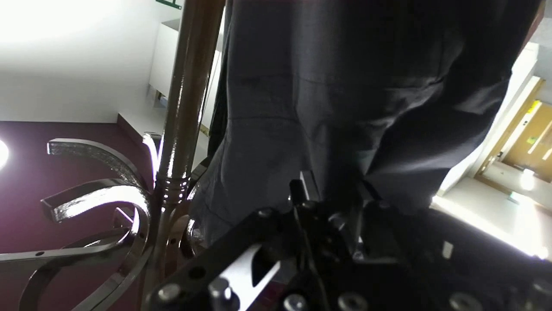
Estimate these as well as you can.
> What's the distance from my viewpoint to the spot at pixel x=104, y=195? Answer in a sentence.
It's 295 mm away.
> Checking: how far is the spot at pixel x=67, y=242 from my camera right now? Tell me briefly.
Estimated at 1886 mm.
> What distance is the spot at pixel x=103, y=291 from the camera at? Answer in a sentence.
Its depth is about 341 mm.
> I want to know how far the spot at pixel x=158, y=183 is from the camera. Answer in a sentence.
That's 356 mm.
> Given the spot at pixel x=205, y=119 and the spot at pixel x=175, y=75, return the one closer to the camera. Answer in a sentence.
The spot at pixel x=175, y=75 is closest.
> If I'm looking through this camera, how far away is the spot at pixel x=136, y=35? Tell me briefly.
Approximately 3281 mm.
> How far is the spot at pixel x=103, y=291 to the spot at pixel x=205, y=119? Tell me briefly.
Roughly 2682 mm in a straight line.
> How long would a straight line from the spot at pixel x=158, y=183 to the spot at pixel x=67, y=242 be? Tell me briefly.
Approximately 1992 mm.
